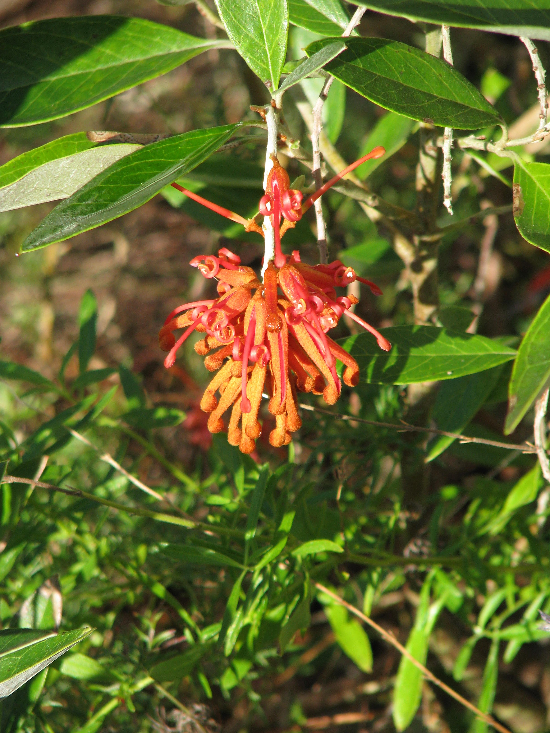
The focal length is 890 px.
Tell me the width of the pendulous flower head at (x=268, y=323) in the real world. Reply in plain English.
The real width of the pendulous flower head at (x=268, y=323) is roughly 4.6 cm.

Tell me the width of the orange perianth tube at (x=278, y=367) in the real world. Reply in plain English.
The real width of the orange perianth tube at (x=278, y=367) is roughly 0.4 cm.

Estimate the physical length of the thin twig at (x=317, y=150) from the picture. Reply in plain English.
At full length, the thin twig at (x=317, y=150) measures close to 5.6 cm.

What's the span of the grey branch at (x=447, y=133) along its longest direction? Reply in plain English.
Based on the photo, the length of the grey branch at (x=447, y=133) is estimated at 4.2 cm.

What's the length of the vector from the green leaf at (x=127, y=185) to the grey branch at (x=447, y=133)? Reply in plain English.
A straight line from the green leaf at (x=127, y=185) to the grey branch at (x=447, y=133) would be 7.5 cm long.

